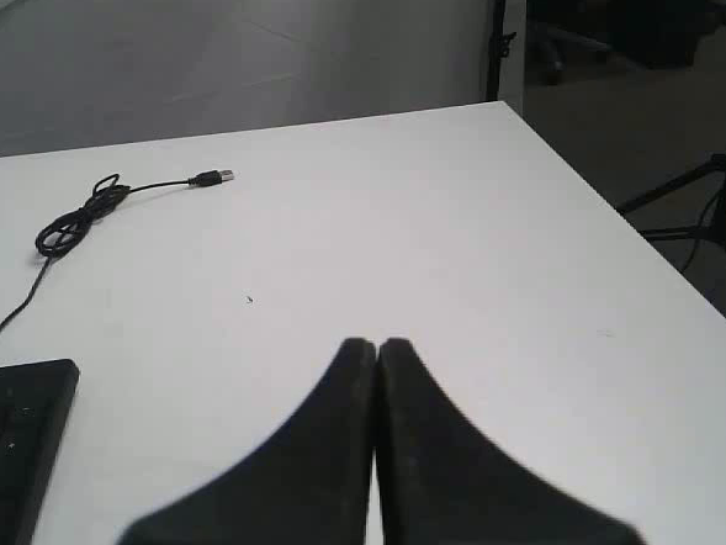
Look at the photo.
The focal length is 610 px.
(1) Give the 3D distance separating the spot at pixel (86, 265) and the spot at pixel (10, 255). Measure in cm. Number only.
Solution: 6.7
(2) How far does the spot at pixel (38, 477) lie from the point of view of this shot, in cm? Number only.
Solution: 30.1
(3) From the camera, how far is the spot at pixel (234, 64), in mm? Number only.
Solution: 993
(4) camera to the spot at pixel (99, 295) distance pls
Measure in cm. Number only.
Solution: 43.1
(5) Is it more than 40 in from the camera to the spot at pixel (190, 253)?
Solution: no
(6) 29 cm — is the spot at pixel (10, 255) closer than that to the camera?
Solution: no
